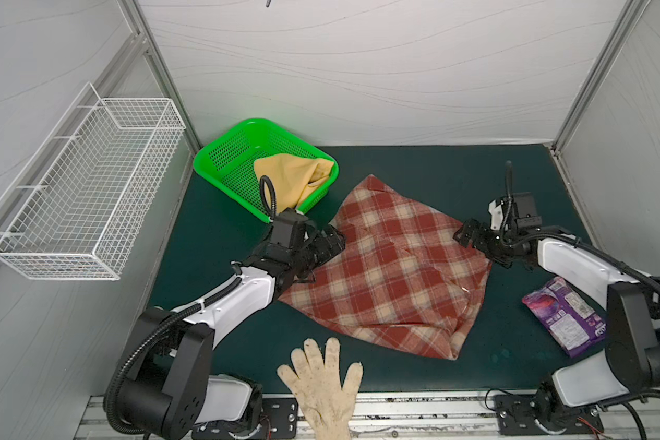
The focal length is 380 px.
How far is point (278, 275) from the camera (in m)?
0.64
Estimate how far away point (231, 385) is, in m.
0.60
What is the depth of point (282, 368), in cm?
80.6
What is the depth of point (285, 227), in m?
0.70
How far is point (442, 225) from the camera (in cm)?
101.6
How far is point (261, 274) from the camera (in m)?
0.63
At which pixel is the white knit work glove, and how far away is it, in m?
(326, 399), 0.768 m
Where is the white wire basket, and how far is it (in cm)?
(75, 207), 69.6 cm
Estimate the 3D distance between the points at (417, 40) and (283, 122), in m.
0.48
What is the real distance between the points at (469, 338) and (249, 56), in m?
0.88
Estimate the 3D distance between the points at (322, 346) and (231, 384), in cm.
26.4
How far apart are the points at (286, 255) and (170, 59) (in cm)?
67.7
